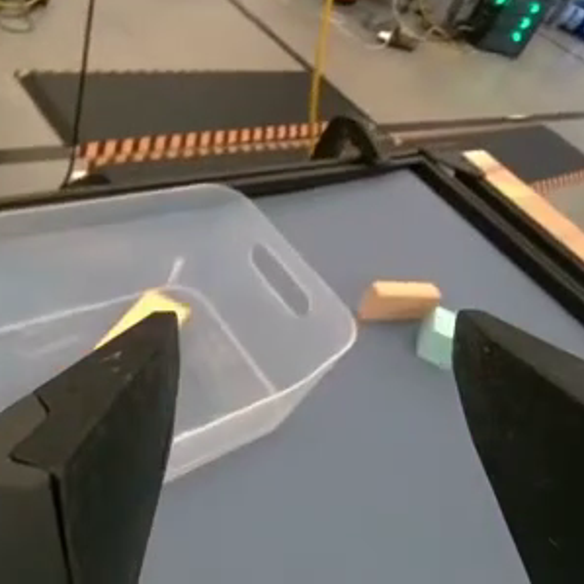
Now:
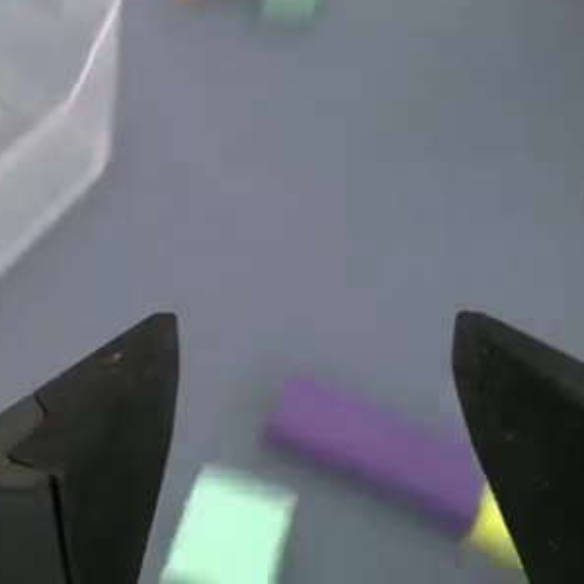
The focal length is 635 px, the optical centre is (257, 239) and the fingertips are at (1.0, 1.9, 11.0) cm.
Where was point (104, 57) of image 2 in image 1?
[329, 366]
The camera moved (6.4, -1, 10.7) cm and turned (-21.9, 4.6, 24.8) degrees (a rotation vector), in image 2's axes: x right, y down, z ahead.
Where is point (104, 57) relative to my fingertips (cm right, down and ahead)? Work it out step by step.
Match in image 1: (329, 366)
Lens distortion: small
With the camera's turn undone = (329, 366) rotated by (21.9, -4.6, -24.8) degrees = (273, 97)
Shift in x = 273 − 104 = 169 px
Pixels from centre = 273 − 257 = 16 px
Depth = (focal length × move right − pixels from centre × move ahead) / shift = (635 × 6.4 − 16 × 10.7) / 169 = (4064 − 171.2) / 169 = 3892.8 / 169 = 23.0 cm
Right of the camera = (x − centre x) × depth / focal length = (104 − 257) × 23.0 / 635 = -5.5 cm
Down from the camera = (y − centre y) × depth / focal length = (57 − 239) × 23.0 / 635 = -6.6 cm
From the fingertips = (right, down, depth) − fingertips = (-5.5, -6.6, 23.0) − (1.0, 1.9, 11.0) = (-6.5, -8.5, 12.0) cm
Would closing now pinch that exact spot? no
